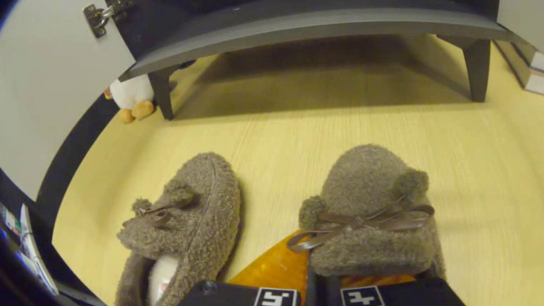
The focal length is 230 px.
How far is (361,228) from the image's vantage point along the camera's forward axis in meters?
0.106

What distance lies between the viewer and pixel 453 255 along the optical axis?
12.1 centimetres

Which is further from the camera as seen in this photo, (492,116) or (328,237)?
(492,116)

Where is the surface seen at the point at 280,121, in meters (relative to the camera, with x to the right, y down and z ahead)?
(0.010, -0.044, 0.280)

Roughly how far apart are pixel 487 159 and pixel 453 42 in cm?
15.1

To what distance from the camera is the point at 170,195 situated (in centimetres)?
15.1

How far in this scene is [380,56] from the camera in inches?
12.29

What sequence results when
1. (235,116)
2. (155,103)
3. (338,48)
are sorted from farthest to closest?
(155,103) → (338,48) → (235,116)

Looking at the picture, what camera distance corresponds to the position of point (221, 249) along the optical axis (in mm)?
159

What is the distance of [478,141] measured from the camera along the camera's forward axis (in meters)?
0.170

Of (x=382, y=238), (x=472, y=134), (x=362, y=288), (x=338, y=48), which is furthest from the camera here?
(x=338, y=48)

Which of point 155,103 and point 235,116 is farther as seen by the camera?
point 155,103

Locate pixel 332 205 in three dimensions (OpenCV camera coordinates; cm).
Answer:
(3.6, 3.7, 13.3)

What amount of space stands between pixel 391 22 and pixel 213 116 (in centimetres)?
27.3

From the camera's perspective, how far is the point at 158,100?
1.113 feet

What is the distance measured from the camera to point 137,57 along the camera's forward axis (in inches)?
10.53

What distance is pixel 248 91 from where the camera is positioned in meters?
0.346

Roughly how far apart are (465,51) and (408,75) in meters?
0.106

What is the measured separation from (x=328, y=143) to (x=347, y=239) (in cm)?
15.0

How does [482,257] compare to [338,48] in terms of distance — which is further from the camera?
[338,48]

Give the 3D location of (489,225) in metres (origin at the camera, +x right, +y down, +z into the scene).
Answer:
(0.182, 0.080, 0.119)

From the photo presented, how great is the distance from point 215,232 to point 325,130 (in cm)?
16.8

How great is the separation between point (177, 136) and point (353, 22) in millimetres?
293
